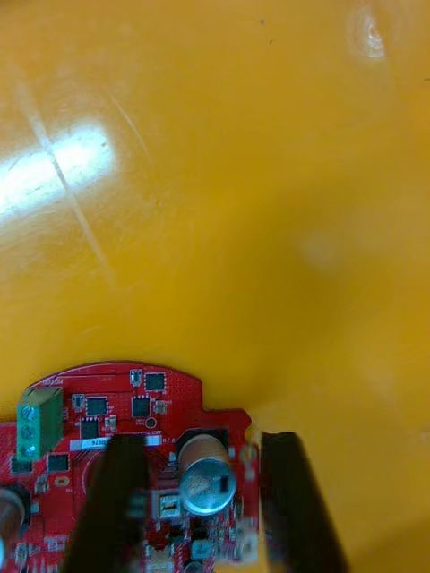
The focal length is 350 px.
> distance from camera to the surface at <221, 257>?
I'd say 11.0 centimeters.
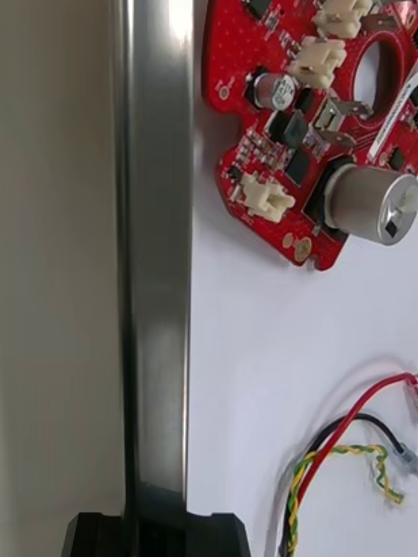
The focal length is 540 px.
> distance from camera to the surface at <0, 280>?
I'd say 12.2 centimeters.
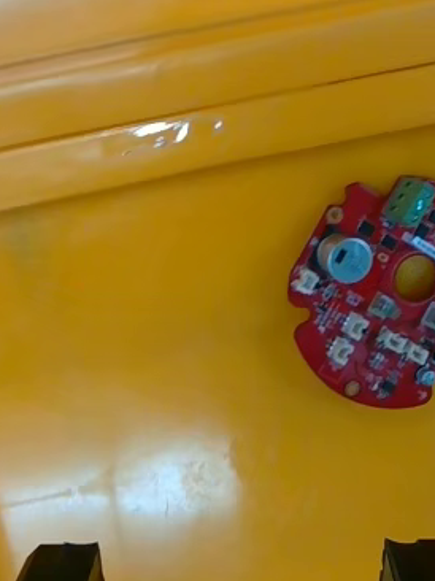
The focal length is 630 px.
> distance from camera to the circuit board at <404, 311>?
I'd say 23.9 centimeters.
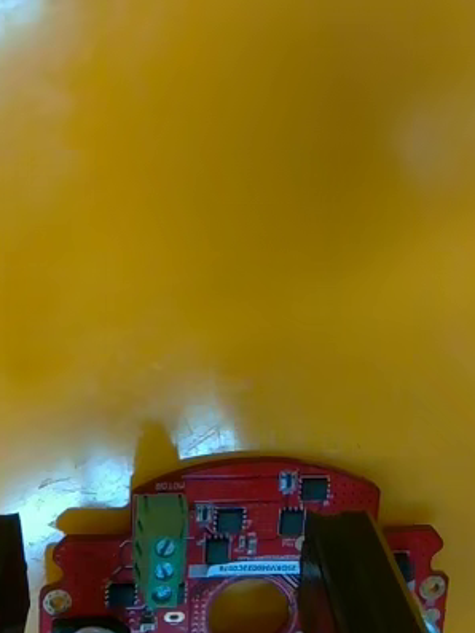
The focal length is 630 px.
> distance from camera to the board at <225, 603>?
I'd say 15.0 centimeters.
